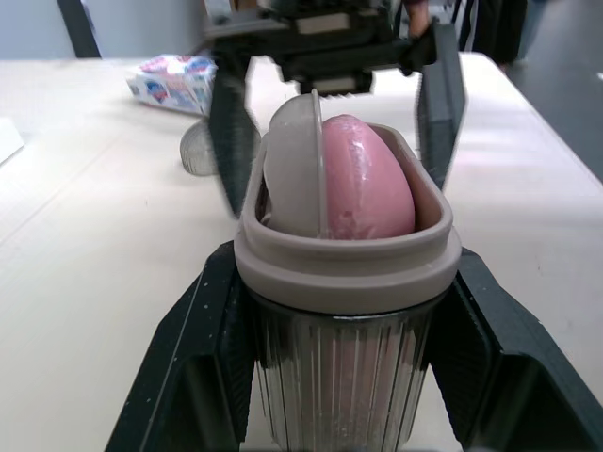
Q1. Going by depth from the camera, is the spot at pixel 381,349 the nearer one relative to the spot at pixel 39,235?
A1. yes

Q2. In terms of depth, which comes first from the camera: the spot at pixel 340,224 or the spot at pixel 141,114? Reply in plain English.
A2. The spot at pixel 340,224, it seems.

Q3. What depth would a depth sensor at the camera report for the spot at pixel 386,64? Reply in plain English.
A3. Close to 0.152 m.

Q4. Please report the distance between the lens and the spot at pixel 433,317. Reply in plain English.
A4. 0.068 m from the camera.

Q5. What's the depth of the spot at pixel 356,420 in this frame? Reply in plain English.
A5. Depth: 0.079 m.

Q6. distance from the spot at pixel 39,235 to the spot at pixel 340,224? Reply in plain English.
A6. Somewhere around 0.261 m.

